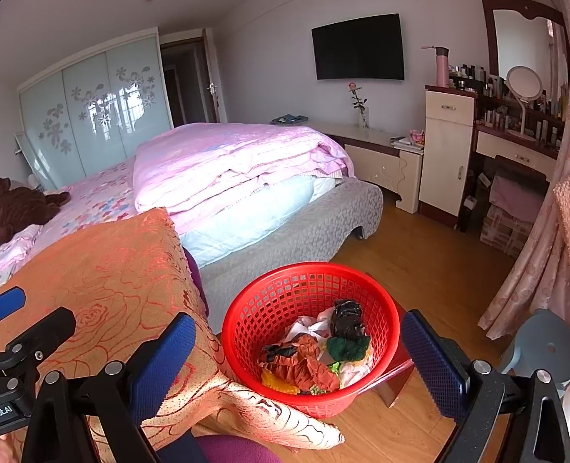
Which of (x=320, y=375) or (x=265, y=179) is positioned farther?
(x=265, y=179)

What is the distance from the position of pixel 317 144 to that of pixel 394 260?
2.076 ft

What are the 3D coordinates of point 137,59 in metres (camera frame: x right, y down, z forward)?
(-2.061, -2.395, 2.510)

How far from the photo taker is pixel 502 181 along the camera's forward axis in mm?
974

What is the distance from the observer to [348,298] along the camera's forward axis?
351mm

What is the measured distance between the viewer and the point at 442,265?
41.04 inches

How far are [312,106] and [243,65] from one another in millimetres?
1492

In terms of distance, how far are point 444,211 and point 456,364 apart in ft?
4.93

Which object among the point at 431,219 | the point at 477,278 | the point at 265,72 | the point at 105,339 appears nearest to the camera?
the point at 105,339

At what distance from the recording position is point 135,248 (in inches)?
14.62

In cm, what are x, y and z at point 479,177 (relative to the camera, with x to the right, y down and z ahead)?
(113.3, -33.4, 116.3)

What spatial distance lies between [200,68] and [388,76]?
10.390 feet

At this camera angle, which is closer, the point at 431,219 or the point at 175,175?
the point at 175,175

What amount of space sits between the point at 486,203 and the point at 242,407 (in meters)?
1.59

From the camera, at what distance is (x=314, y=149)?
1.03 meters

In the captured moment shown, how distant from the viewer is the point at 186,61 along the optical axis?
11.101ft

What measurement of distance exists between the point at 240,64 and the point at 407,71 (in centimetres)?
256.4

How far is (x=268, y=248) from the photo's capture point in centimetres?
91.4

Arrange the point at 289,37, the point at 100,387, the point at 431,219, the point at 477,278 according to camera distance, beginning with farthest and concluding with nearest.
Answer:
the point at 289,37 → the point at 431,219 → the point at 477,278 → the point at 100,387

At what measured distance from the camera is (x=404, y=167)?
1.37 metres

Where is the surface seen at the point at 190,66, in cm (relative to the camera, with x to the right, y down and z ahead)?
(-158.6, -273.7, 339.1)

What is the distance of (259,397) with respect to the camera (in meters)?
0.21
